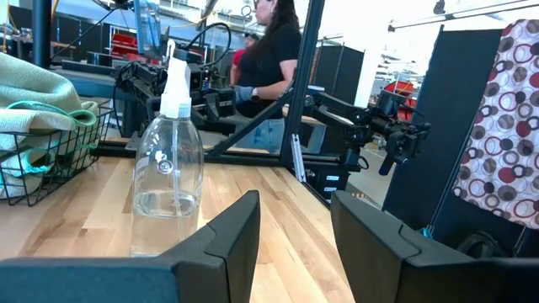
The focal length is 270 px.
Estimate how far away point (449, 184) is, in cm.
227.9
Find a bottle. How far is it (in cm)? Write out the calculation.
Pixel: (169, 167)
Opposite edges: (136, 156), (202, 159)
Size in pixels = sqrt((202 - 136)**2 + (159 - 156)**2) = 66 px
True size ~ 7.0 cm
Depth = focal length * true size / size in pixels = 270 * 7.0 / 66 = 28.6 cm
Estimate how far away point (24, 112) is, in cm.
35.3
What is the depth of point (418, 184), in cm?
257.0
